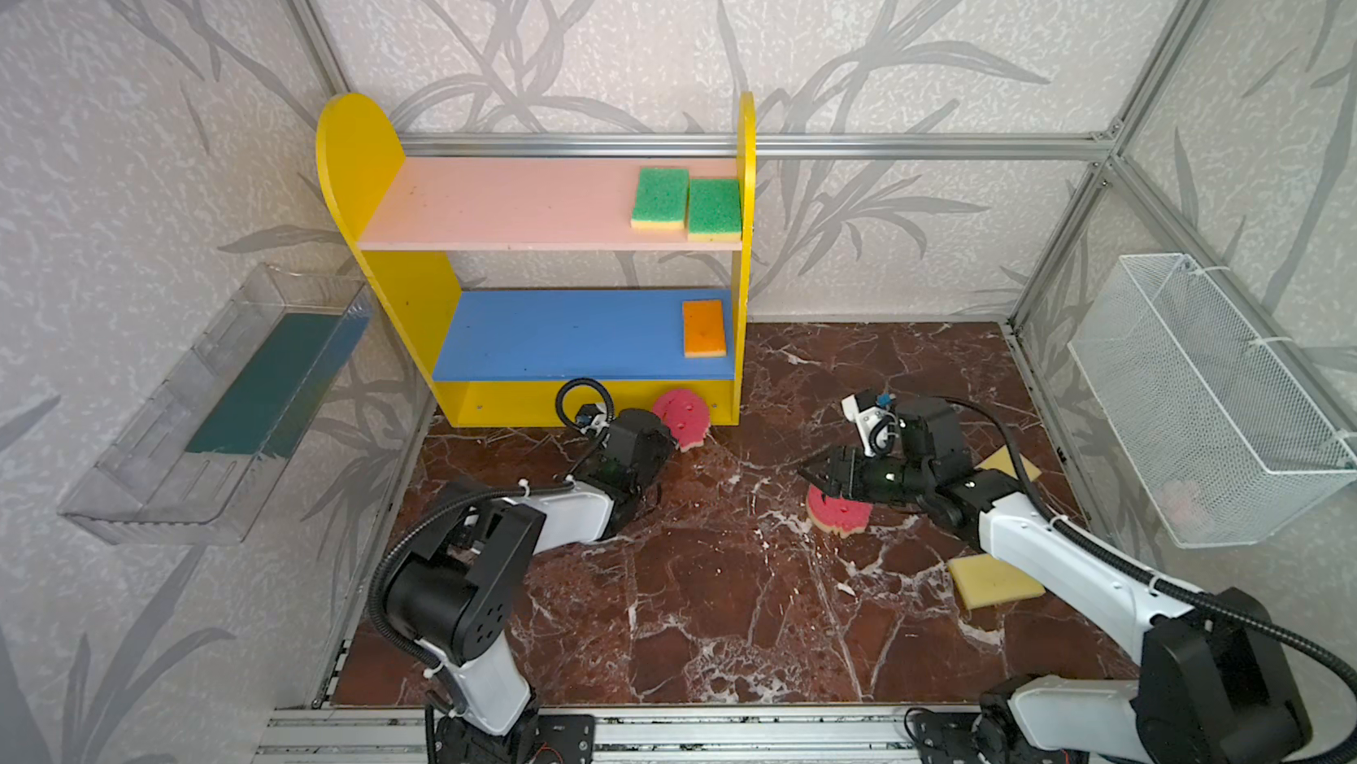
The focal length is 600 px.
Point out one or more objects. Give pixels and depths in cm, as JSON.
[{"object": "white wire mesh basket", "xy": [1240, 457], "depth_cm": 62.4}, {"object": "pink object in basket", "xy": [1184, 507], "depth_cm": 74.2}]
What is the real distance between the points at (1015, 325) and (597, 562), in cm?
97.0
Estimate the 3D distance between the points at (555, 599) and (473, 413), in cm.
38.7
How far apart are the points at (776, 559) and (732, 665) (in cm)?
16.7
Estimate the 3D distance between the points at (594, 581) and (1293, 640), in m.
0.76
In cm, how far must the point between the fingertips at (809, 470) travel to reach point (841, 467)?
9.1
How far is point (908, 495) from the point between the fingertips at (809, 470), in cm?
16.1
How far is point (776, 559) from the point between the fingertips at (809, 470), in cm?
16.8
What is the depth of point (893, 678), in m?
0.81
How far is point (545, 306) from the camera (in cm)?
105.2
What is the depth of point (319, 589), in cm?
87.3
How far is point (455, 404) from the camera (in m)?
1.06
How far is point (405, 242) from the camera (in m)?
0.76
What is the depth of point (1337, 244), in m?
0.65
